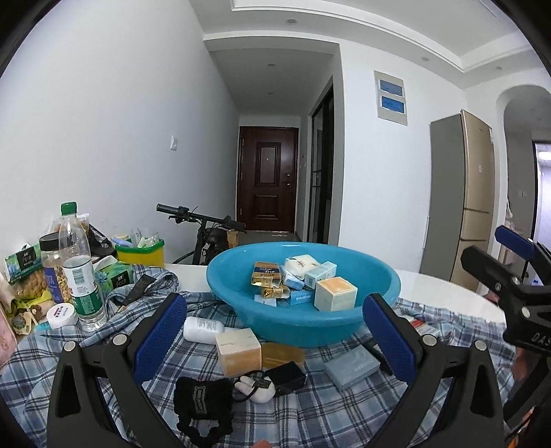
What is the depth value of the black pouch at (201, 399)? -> 152 mm
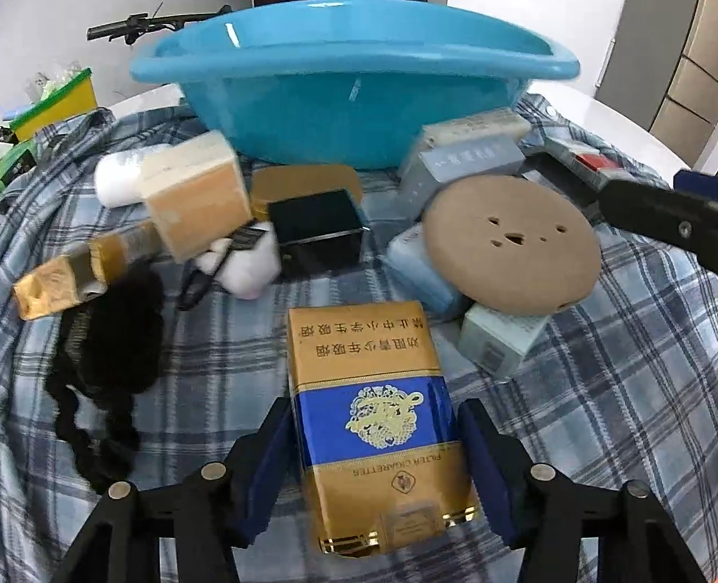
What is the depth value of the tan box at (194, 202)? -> 153 mm
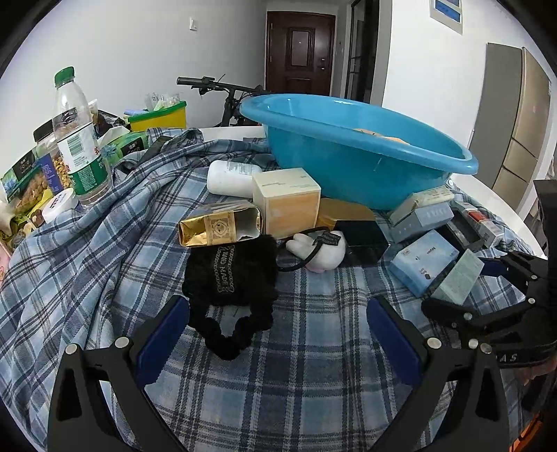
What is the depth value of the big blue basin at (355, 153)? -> 169 mm
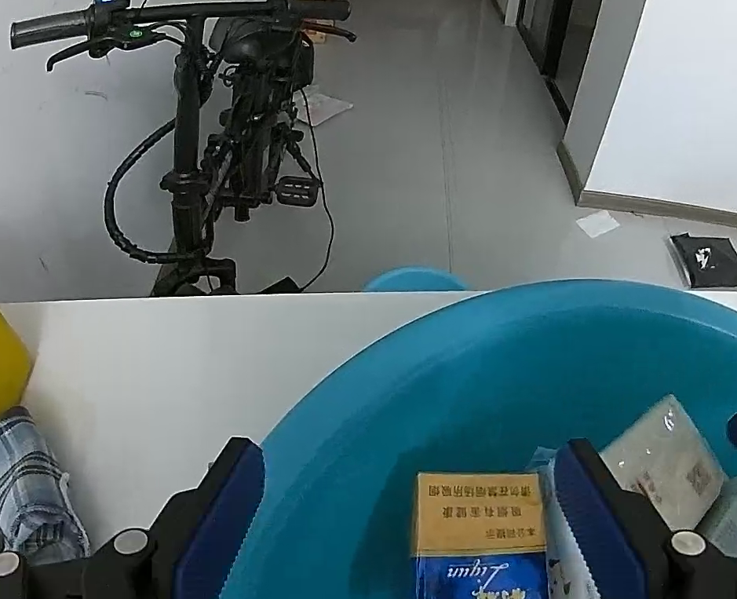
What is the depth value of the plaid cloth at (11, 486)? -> 198 mm
